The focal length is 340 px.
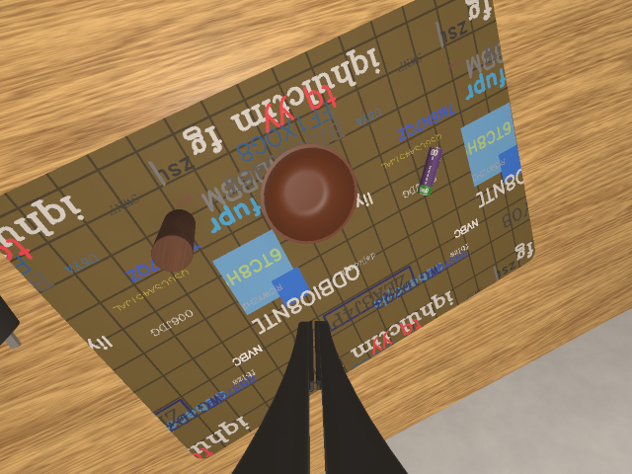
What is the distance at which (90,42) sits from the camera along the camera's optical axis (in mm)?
261

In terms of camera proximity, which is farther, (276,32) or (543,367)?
(543,367)

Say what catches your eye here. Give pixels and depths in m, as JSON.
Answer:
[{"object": "battery", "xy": [430, 171], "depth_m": 0.366}, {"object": "bowl", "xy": [308, 194], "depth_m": 0.343}, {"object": "cylinder", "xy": [175, 241], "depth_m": 0.244}]

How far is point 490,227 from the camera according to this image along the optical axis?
43.1cm

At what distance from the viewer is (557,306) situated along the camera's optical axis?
20.37 inches

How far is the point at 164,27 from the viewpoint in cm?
27.1

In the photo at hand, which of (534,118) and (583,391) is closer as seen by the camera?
(534,118)

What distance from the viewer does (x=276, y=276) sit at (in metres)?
0.365

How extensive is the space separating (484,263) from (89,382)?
46.8 cm

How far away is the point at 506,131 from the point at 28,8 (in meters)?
0.450

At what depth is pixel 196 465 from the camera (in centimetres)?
41.0

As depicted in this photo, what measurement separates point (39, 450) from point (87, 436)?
4.4cm

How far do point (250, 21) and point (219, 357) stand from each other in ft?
1.073

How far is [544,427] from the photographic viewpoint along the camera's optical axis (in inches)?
22.29

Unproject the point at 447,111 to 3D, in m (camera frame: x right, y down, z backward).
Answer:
(0.140, -0.133, -0.365)

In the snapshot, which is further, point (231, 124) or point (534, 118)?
point (534, 118)

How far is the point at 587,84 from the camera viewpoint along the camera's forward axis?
1.340 feet

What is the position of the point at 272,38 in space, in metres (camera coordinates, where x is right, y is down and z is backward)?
(-0.038, -0.171, -0.296)
